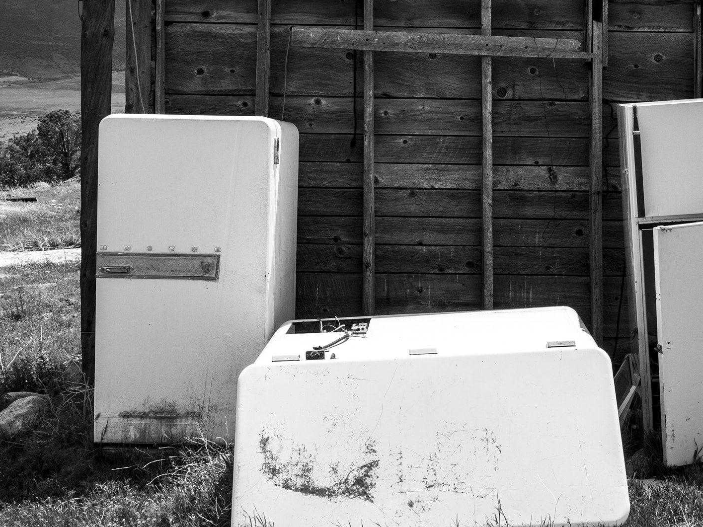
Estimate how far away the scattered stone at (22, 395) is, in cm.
497.7
